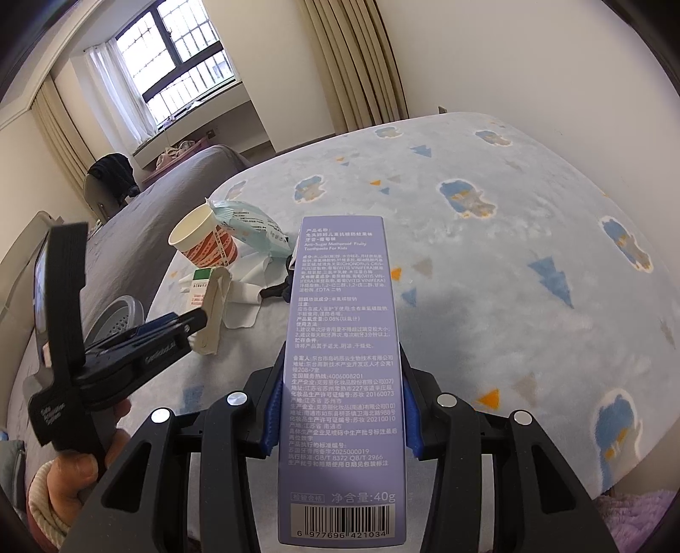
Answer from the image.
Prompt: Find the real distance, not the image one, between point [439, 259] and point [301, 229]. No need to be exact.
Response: About 14 centimeters

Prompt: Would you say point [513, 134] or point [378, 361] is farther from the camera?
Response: Point [513, 134]

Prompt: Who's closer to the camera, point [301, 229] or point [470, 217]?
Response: Point [301, 229]

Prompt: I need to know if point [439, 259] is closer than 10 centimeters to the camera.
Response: No

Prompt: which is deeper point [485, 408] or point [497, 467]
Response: Point [485, 408]

